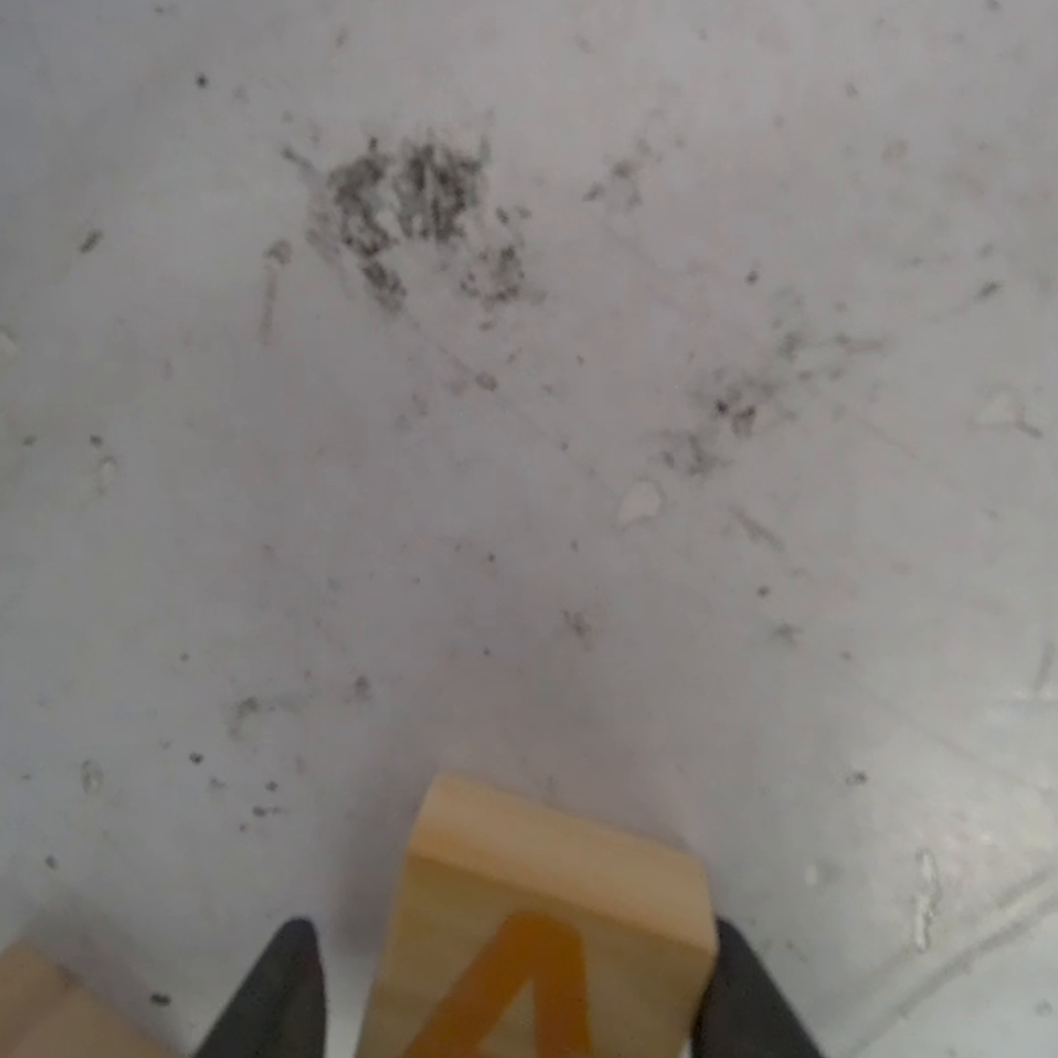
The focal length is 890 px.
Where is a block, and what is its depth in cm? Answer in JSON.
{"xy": [552, 923], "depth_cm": 8.3}
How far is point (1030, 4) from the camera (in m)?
0.08
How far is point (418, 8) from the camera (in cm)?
8.4
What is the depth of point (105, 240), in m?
0.09
